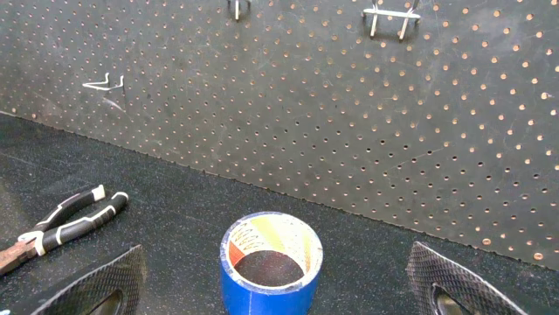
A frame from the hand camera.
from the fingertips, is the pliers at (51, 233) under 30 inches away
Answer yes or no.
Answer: yes
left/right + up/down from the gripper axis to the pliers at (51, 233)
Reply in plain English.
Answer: Aligning the claw with the pliers at (51, 233) in the gripper's own frame takes 9.0 inches to the left and 4.9 inches down.
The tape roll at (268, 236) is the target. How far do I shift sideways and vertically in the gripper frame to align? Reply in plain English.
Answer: Move the gripper 0.5 inches to the left and 5.4 inches down.
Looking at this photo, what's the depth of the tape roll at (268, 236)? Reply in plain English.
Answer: About 11.7 inches from the camera.
